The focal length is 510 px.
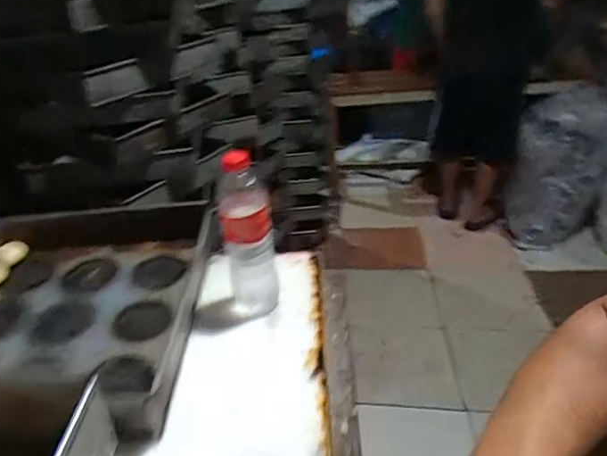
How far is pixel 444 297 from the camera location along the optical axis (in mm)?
2175

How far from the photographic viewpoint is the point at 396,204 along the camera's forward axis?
264.5 cm

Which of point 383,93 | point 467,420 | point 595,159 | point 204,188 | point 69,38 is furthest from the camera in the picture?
point 383,93

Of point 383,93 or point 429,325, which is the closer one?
point 429,325

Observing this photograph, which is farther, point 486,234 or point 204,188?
point 486,234

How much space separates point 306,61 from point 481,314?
1242mm

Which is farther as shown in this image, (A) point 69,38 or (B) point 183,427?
(A) point 69,38

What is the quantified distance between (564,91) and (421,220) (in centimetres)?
82.1

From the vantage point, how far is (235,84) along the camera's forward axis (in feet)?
4.939

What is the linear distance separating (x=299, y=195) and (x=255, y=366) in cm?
149.6

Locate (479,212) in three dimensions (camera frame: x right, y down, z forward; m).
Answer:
(0.811, -0.071, 2.461)

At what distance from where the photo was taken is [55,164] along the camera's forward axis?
3.784 feet

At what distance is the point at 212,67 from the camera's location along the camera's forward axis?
136.5 cm

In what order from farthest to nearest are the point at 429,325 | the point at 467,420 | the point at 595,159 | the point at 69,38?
the point at 595,159 > the point at 429,325 > the point at 467,420 > the point at 69,38

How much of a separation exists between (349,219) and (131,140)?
160.7 centimetres

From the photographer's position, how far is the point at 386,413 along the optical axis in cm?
148.4

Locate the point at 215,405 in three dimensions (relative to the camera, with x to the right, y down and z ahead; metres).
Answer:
(-0.106, 0.213, 0.598)

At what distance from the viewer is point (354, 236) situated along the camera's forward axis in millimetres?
2423

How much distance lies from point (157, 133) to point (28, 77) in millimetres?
302

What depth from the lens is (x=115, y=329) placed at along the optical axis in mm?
694

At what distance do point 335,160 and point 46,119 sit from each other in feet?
5.606

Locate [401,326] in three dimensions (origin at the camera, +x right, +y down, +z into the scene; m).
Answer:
(0.363, 0.368, 1.955)

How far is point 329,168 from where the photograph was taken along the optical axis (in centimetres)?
250.5
